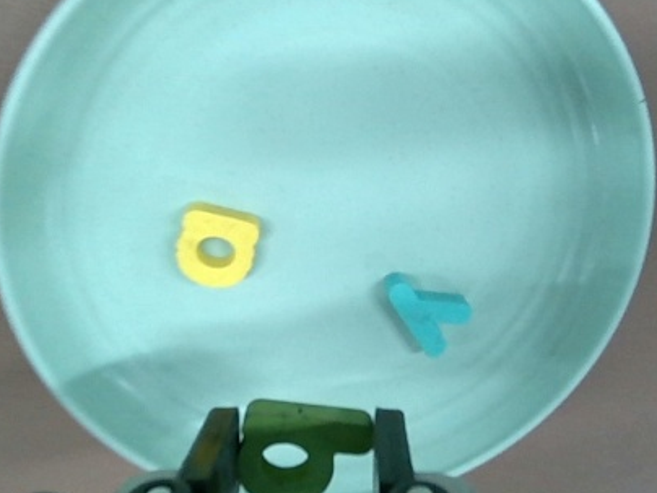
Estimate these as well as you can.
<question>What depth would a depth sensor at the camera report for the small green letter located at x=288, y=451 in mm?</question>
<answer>160 millimeters</answer>
